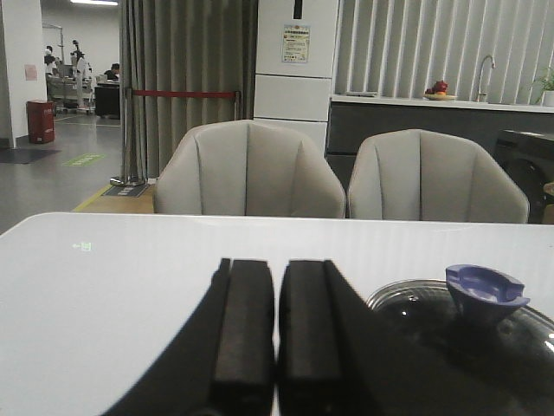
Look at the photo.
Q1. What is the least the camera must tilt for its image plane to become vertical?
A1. ~17 degrees.

